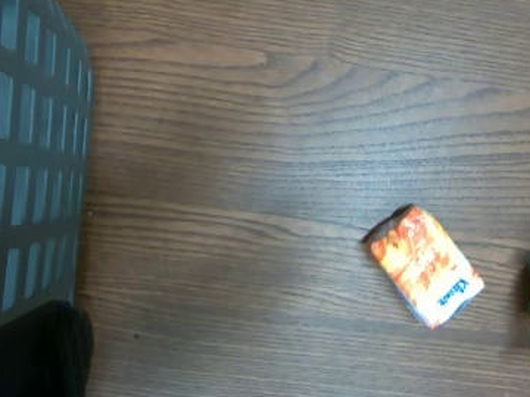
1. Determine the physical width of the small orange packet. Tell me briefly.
Close to 2.0 in.
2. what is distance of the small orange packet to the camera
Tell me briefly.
About 13.3 in.
